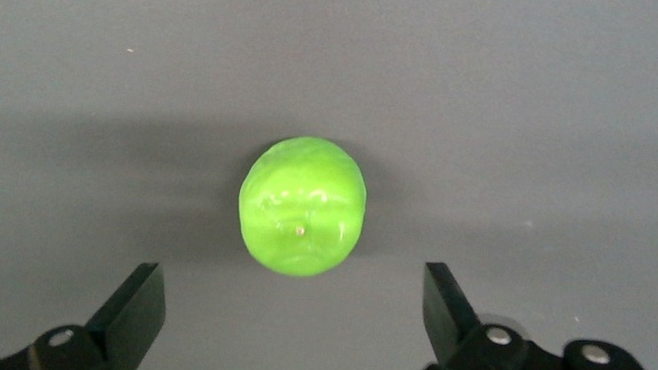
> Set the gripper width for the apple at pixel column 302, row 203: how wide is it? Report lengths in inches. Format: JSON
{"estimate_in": 2.8}
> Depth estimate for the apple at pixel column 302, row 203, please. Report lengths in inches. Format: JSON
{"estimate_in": 9.3}
